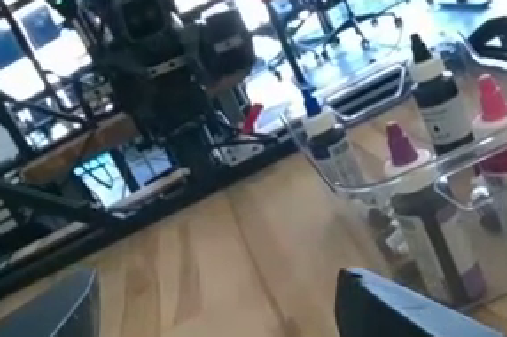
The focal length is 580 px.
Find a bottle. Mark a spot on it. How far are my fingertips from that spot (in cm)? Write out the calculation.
Where the fingertips would meet: at (234, 301), depth ~ 10.9 cm
Bottle: at (436, 240), depth ~ 34.1 cm
Forward = object depth - fingertip depth = 34.1 - 10.9 = 23.2 cm
Right of the fingertips ~ 14.3 cm
Down from the fingertips ~ 0.3 cm
Straight-line distance = sqrt(forward**2 + right**2 + down**2) = sqrt(23.2**2 + 14.3**2 + 0.3**2) = 27.3 cm
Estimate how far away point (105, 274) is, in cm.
69.1
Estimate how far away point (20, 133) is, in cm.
210.7
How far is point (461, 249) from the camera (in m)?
0.34
